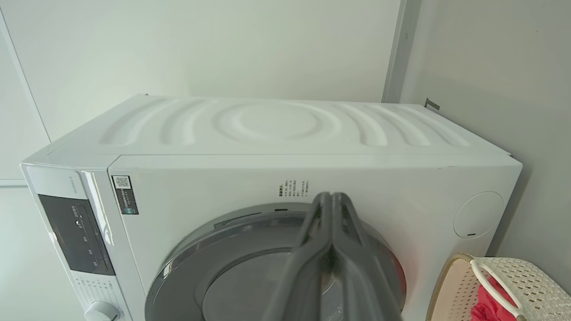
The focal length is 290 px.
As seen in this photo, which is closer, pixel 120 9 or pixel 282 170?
pixel 282 170

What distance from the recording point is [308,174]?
444 mm

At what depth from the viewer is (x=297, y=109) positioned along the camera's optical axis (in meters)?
0.682

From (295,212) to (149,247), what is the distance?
24.1 centimetres

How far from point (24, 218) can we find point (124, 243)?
0.873 metres

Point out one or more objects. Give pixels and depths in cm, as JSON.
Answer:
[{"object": "white washing machine", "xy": [298, 134], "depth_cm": 54.0}, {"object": "cream basket", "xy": [547, 305], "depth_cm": 35.1}]

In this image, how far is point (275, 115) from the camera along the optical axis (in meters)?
0.634

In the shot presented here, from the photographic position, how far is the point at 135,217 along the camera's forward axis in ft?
1.467

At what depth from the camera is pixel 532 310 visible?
0.341 metres

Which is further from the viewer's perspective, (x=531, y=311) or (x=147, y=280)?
(x=147, y=280)

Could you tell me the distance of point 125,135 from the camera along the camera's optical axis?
1.729 ft

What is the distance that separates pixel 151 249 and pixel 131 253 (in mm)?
32

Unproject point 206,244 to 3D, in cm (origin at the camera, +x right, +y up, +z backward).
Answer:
(-11.6, -12.2, -42.8)

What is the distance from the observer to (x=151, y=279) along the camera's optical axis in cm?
50.2

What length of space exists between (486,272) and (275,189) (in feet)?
1.219

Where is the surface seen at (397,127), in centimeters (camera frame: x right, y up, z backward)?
(23.0, 7.0, -59.3)

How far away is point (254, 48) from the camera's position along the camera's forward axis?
913mm

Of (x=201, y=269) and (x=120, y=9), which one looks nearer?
(x=201, y=269)
